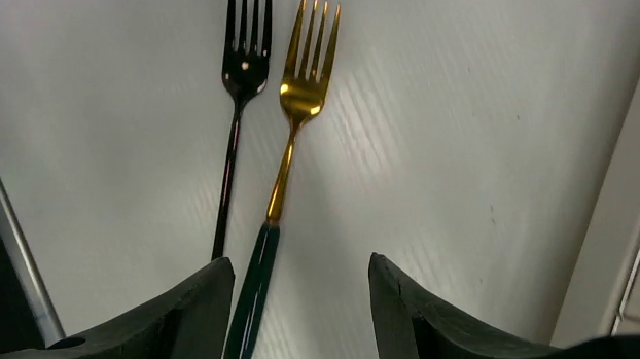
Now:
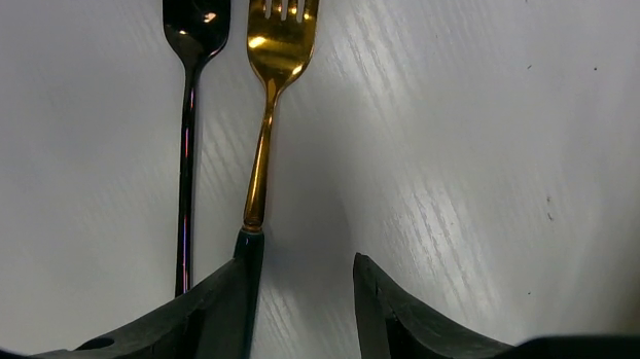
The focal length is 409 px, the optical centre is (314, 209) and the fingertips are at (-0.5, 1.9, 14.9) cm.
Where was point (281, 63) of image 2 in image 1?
[302, 105]
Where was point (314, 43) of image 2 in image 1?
[327, 92]
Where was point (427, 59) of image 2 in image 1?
[403, 105]
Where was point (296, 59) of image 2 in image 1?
[313, 102]
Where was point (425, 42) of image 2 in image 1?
[401, 94]
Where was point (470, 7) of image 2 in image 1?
[432, 73]
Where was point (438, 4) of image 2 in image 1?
[410, 70]
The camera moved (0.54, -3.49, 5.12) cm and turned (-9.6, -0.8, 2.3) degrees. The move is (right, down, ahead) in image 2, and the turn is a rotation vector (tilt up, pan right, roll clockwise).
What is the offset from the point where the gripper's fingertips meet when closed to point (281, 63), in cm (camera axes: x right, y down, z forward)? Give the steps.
Match in image 1: (302, 105)
Lens distortion: small
Without the rotation = (302, 105) rotated by (9.6, 0.8, -2.3) degrees = (301, 29)
Shift in y = 29 − 63 = -34 px
Pixels from centre = 29 − 209 = -180 px
Depth = (focal length × move down − pixels from centre × move ahead) ÷ shift = (409 × (-3.49) − (-180) × 5.12) ÷ (-34) = (-1427.41 − (-921.6)) ÷ (-34) = -505.81 ÷ (-34) = 14.9 cm
Right of the camera = (x − centre x) × depth ÷ focal length = (281 − 314) × 14.9 ÷ 409 = -1.2 cm
Down from the camera = (y − centre y) × depth ÷ focal length = (63 − 209) × 14.9 ÷ 409 = -5.3 cm
From the fingertips = (right, down, depth) − fingertips = (-1.2, -5.3, 14.9) − (-0.5, 1.9, 14.9) = (-0.7, -7.2, 0.0) cm
Between the fingers? no
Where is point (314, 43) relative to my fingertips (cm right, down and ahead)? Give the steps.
Match in image 1: (327, 92)
Lens distortion: small
Without the rotation = (327, 92) rotated by (9.6, 0.8, -2.3) degrees = (327, 13)
Shift in y = 13 − 43 = -30 px
Pixels from centre = 13 − 209 = -196 px
Depth = (focal length × move down − pixels from centre × move ahead) ÷ shift = (409 × (-3.49) − (-196) × 5.12) ÷ (-30) = (-1427.41 − (-1003.52)) ÷ (-30) = -423.89 ÷ (-30) = 14.1 cm
Right of the camera = (x − centre x) × depth ÷ focal length = (314 − 314) × 14.1 ÷ 409 = 0.0 cm
Down from the camera = (y − centre y) × depth ÷ focal length = (43 − 209) × 14.1 ÷ 409 = -5.7 cm
From the fingertips = (right, down, depth) − fingertips = (0.0, -5.7, 14.1) − (-0.5, 1.9, 14.9) = (0.5, -7.6, -0.8) cm
Between the fingers? no
